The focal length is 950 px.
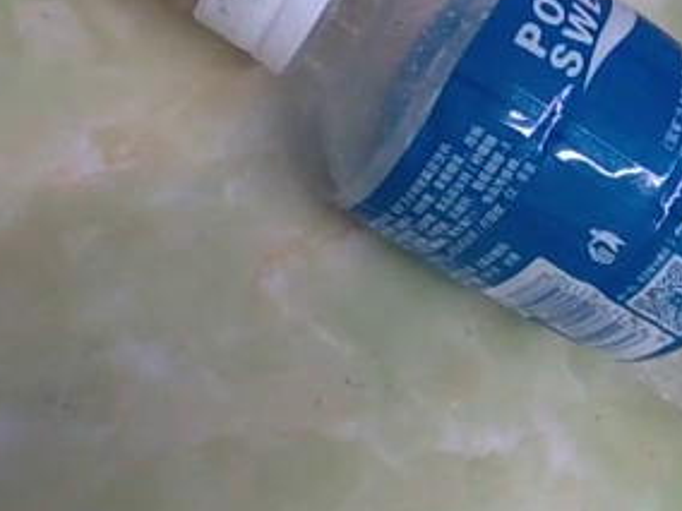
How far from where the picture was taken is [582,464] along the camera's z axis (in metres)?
0.218

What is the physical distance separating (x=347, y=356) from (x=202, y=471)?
0.129 feet

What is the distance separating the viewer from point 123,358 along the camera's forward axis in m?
0.170

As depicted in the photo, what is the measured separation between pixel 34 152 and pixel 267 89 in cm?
5.3

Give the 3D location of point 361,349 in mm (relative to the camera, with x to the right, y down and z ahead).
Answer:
(4, 19, 196)

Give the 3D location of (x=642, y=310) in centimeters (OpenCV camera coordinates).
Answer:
(5.6, 1.0, 17.6)

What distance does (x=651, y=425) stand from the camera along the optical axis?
23.2cm

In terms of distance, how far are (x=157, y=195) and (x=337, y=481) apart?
0.066 meters

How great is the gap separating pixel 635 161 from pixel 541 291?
0.030m

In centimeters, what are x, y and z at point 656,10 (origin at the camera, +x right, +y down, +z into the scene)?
(9.3, -7.2, 27.9)

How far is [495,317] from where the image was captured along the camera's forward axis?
217 mm

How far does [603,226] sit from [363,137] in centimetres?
4.6

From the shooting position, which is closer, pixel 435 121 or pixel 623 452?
pixel 435 121

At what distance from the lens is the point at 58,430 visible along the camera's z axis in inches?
6.35

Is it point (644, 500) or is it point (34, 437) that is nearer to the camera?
point (34, 437)

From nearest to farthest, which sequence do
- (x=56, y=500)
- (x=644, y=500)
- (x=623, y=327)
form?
(x=56, y=500), (x=623, y=327), (x=644, y=500)

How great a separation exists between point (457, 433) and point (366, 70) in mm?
81

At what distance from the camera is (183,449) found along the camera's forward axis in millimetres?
171

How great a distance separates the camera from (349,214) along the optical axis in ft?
0.670

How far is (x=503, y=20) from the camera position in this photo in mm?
160

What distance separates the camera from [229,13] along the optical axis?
6.69 inches

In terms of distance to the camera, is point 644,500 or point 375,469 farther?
point 644,500

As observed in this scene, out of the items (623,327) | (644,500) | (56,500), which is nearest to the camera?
(56,500)
